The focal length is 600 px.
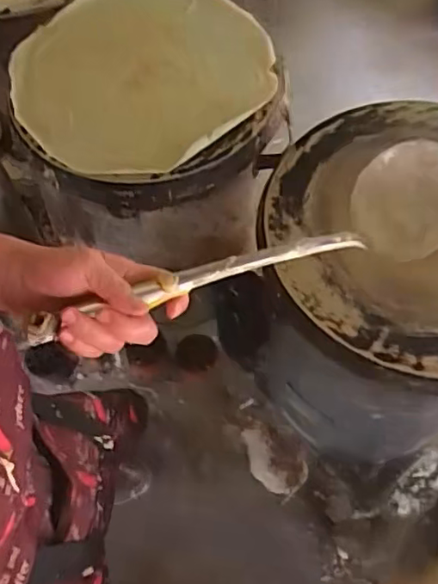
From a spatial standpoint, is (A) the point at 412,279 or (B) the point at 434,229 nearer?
(B) the point at 434,229

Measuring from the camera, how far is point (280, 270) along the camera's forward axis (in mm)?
725

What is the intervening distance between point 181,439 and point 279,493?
10.08 inches

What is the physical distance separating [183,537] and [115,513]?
16.2 cm

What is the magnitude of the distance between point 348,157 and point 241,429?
83.5cm

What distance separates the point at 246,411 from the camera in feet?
4.76

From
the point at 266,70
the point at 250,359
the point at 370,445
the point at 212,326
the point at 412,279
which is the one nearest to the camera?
the point at 412,279

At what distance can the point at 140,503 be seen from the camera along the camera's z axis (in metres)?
1.38

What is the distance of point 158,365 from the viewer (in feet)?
4.89

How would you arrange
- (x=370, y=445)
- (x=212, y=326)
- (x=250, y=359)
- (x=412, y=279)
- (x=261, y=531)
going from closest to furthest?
(x=412, y=279) < (x=370, y=445) < (x=250, y=359) < (x=261, y=531) < (x=212, y=326)

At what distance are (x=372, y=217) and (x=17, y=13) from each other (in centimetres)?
75.4

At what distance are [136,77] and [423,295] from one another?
472mm

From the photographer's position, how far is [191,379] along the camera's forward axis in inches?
58.12

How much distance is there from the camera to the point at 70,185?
31.57 inches

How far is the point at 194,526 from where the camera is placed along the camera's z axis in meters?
1.37

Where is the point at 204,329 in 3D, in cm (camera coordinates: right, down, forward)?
(-3.7, 9.3, 148.8)

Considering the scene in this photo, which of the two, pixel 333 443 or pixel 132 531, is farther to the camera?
pixel 132 531

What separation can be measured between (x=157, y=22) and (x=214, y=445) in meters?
0.97

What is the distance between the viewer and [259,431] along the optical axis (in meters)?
1.44

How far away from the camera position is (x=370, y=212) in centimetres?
52.0

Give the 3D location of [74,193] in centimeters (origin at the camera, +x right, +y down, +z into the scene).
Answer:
(-19.8, -13.4, 81.2)

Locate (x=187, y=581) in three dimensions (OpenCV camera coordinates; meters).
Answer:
(-0.069, 0.618, 1.301)

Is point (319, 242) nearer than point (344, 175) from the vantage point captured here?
Yes
